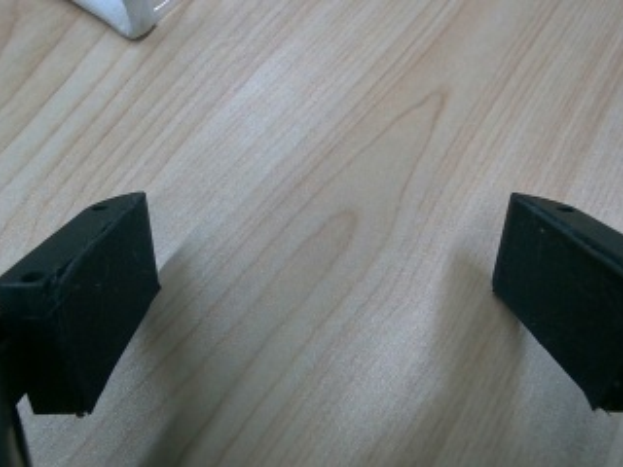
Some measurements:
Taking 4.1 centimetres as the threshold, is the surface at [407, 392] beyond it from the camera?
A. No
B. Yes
B.
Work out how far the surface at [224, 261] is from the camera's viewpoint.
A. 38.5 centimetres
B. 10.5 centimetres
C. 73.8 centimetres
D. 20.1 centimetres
B.
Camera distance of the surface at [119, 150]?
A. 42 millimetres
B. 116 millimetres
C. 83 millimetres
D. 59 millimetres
B.
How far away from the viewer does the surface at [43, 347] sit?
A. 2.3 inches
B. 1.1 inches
A.
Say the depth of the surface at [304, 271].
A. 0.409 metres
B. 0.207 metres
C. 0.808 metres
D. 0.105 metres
D.
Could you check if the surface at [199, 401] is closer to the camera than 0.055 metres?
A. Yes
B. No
B.
